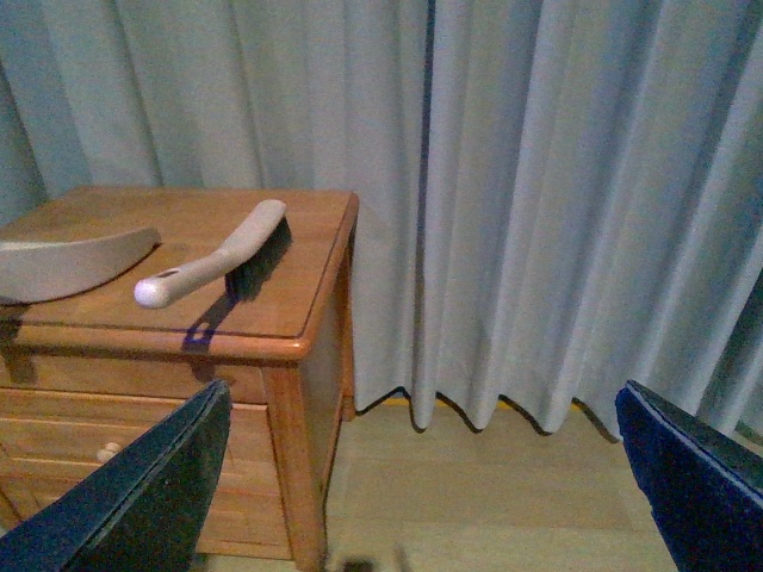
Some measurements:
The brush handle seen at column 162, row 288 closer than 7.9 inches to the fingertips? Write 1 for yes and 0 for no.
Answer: 0
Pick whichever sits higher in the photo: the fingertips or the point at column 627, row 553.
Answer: the fingertips
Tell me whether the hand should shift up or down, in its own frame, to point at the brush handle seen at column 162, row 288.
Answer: down
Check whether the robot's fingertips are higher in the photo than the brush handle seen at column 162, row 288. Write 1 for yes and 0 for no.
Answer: 0
